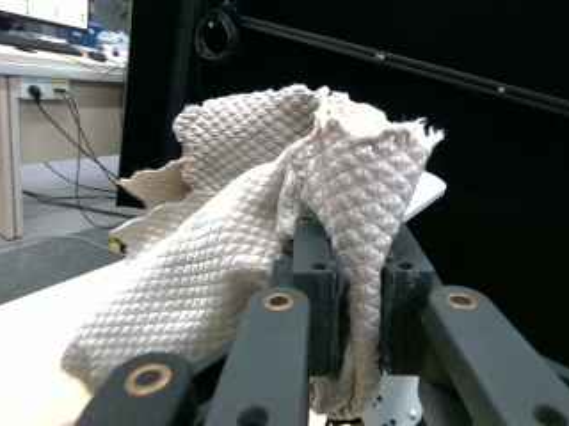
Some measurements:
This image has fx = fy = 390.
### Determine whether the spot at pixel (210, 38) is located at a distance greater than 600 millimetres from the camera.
Yes.

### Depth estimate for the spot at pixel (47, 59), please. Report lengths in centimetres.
152.6

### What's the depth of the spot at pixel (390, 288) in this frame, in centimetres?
8.0

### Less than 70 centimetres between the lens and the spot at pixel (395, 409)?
Yes.

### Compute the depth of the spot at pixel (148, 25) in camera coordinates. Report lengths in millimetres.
1409

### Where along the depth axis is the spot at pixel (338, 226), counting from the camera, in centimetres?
8.7

